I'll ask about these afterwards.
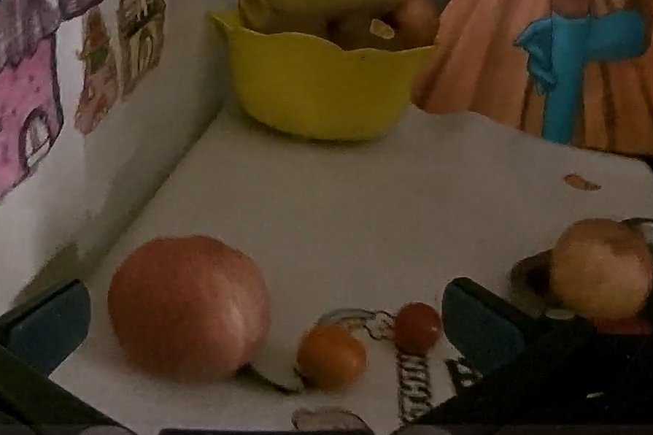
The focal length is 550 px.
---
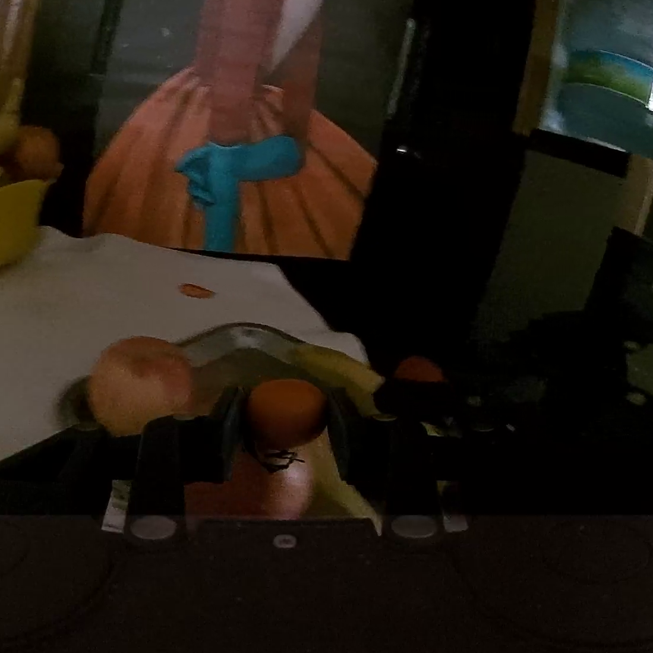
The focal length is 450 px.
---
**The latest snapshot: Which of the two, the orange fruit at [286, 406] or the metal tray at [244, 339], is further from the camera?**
the metal tray

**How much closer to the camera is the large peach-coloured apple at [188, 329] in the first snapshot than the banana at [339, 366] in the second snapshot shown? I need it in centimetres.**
8.9 cm

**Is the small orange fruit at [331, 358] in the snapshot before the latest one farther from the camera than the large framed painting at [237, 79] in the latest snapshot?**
no

